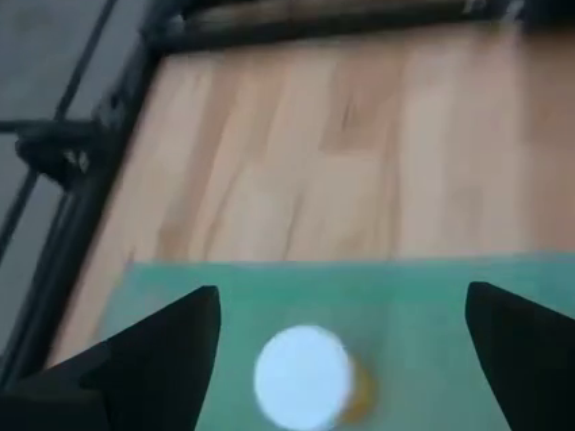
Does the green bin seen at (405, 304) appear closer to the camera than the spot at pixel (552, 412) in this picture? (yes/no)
no
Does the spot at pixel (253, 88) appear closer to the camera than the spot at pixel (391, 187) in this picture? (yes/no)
no
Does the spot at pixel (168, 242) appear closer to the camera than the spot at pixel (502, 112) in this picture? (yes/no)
no
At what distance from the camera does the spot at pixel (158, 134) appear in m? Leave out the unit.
0.399
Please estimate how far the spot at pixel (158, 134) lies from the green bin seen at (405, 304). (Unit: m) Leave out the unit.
0.267
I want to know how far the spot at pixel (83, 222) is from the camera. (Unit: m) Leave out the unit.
0.368
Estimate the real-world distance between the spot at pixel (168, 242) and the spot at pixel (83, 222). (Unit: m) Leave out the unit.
0.085
